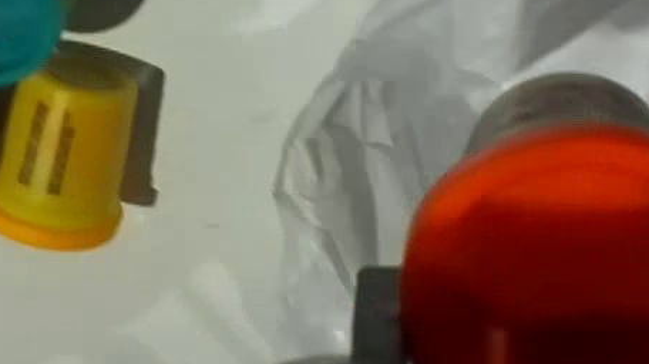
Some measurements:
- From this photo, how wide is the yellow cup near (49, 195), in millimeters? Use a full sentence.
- For the yellow cup near (49, 195), the width is 41 millimeters.
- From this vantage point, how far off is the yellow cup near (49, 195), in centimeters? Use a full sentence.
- The camera sees the yellow cup near (49, 195) at a depth of 34 centimeters.
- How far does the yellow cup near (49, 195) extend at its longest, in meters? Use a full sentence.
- End to end, the yellow cup near (49, 195) spans about 0.07 meters.
